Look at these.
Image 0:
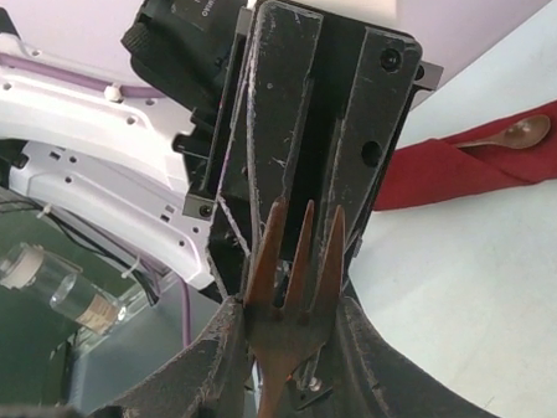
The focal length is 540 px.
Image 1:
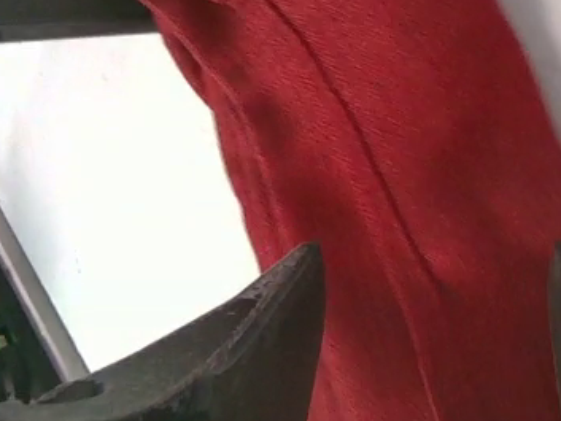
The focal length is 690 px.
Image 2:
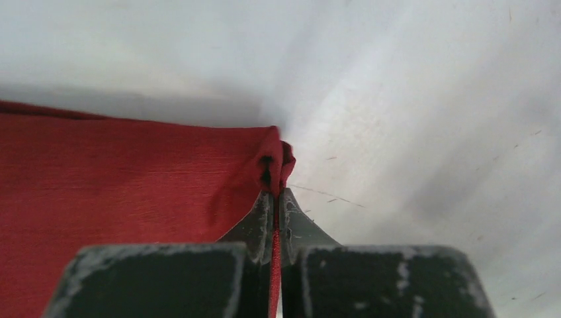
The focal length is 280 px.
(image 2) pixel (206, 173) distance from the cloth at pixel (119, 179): 0.04 m
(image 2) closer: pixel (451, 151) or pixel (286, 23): Pixel (286, 23)
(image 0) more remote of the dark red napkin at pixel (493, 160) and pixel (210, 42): The dark red napkin at pixel (493, 160)
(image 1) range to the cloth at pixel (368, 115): 0.16 m
